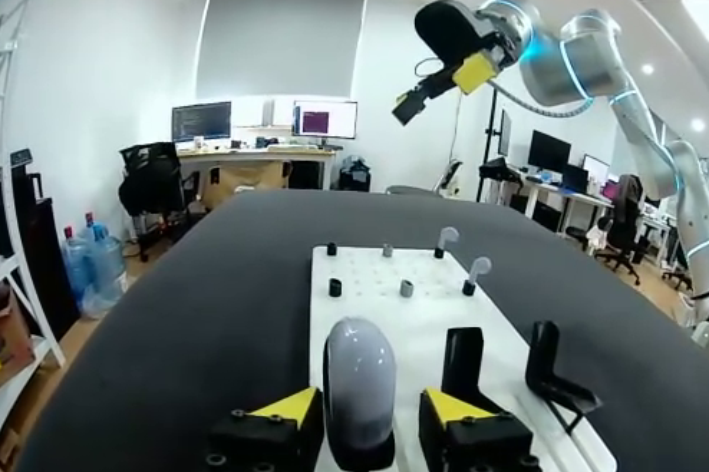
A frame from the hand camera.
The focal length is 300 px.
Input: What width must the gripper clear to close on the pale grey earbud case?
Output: 2.5 centimetres
